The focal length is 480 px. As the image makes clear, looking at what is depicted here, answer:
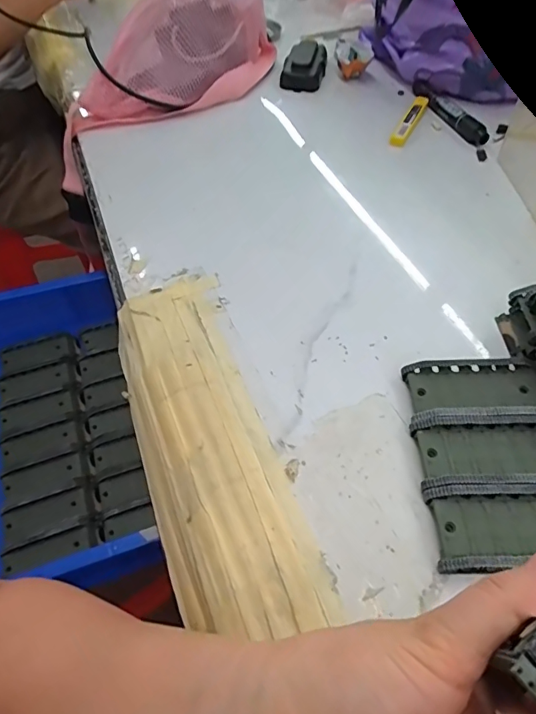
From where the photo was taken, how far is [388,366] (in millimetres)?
338

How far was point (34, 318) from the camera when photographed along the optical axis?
0.64m

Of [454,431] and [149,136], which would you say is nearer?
[454,431]

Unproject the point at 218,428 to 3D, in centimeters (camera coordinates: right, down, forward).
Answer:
(-3.1, 4.5, 30.0)

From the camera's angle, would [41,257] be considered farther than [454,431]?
Yes

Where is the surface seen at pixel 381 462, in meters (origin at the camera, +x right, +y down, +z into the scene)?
(0.070, 0.065, 0.292)

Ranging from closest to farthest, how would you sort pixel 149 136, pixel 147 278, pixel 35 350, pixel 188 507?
pixel 188 507 → pixel 147 278 → pixel 149 136 → pixel 35 350

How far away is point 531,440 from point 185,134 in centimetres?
48.8

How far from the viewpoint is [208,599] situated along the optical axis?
24.3 centimetres

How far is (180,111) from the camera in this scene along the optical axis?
21.92 inches

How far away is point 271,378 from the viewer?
1.093ft

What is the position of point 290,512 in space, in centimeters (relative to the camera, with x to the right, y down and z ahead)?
(1.3, 8.9, 27.1)

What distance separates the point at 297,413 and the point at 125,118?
43.0 centimetres

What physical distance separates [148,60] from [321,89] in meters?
0.22

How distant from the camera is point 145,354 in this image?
1.137 feet

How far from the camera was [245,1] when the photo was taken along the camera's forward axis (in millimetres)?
605

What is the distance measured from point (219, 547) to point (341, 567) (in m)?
0.07

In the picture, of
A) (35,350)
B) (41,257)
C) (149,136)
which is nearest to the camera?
(149,136)

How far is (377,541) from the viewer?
264mm

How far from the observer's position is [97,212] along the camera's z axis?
454mm

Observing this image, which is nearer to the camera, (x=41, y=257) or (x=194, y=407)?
(x=194, y=407)

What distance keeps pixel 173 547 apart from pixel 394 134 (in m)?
0.47

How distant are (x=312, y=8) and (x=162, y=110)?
0.43 m
